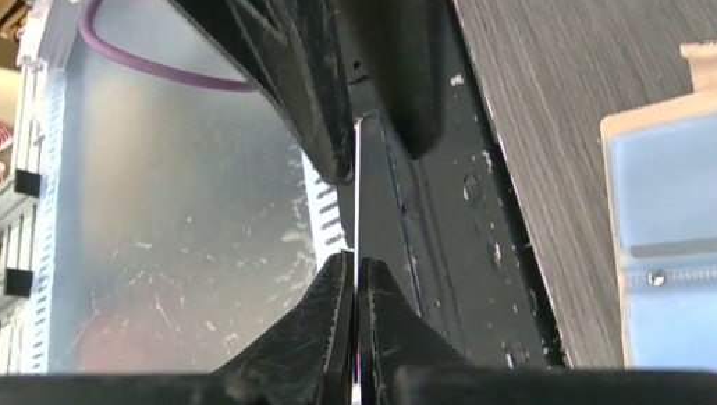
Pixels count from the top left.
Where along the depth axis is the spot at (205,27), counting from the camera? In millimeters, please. ~158 mm.
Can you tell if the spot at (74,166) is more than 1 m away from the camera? No.
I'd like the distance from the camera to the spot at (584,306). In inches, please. ~10.7 in.
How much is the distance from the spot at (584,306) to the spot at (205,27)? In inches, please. ~8.0 in.
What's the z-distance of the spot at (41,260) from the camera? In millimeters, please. ~626 mm.
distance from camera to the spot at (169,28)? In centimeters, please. ~57.6 cm.
